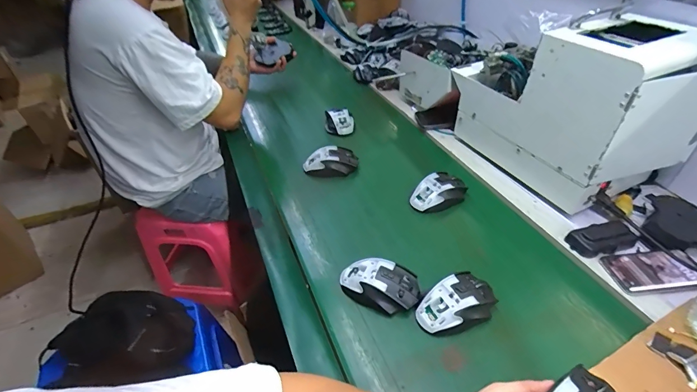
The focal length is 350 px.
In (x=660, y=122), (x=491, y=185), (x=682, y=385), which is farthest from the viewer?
(x=491, y=185)

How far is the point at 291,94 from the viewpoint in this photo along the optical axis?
3.913 feet

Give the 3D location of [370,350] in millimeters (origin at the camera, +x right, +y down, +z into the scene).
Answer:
(30, 206, 466)

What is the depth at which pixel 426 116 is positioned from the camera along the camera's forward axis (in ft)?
3.015

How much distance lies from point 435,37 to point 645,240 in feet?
2.769

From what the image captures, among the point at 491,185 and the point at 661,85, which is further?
the point at 491,185

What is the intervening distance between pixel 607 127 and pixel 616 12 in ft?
0.809

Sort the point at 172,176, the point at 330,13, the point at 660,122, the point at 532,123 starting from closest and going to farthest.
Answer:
the point at 660,122 < the point at 532,123 < the point at 172,176 < the point at 330,13

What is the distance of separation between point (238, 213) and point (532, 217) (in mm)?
791

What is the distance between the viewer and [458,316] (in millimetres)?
467

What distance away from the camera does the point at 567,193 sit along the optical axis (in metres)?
0.615

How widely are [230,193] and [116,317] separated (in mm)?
428

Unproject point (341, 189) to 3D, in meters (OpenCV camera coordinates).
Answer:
(-0.014, -0.013, 0.752)

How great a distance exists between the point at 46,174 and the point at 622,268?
2950 millimetres

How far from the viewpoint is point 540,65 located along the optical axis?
22.89 inches

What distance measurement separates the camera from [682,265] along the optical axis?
54.1 centimetres

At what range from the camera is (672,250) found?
1.848ft

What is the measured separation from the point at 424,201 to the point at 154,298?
56.8cm

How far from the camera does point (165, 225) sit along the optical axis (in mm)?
1101

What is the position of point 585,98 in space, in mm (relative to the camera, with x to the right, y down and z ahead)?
(363, -149, 538)

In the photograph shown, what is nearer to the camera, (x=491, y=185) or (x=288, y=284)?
(x=288, y=284)

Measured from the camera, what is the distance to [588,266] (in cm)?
55.1

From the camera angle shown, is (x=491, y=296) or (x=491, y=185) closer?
(x=491, y=296)
